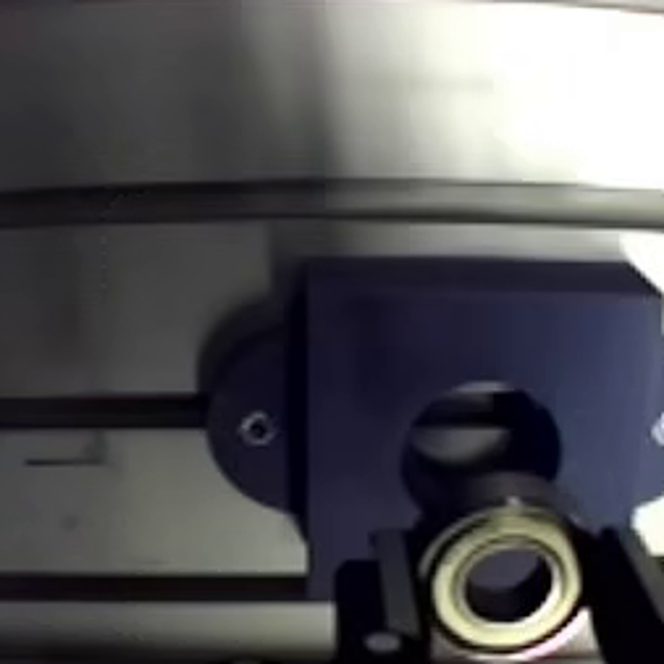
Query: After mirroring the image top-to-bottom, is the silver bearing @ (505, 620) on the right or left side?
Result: right
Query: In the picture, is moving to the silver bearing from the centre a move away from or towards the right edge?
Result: towards
